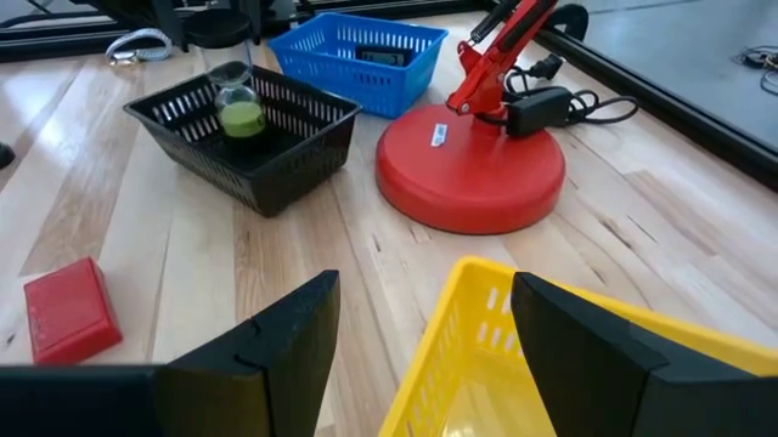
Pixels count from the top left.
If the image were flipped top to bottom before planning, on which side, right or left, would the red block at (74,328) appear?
left
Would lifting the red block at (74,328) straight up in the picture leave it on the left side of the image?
yes
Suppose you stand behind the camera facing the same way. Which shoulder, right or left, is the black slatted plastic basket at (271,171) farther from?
right
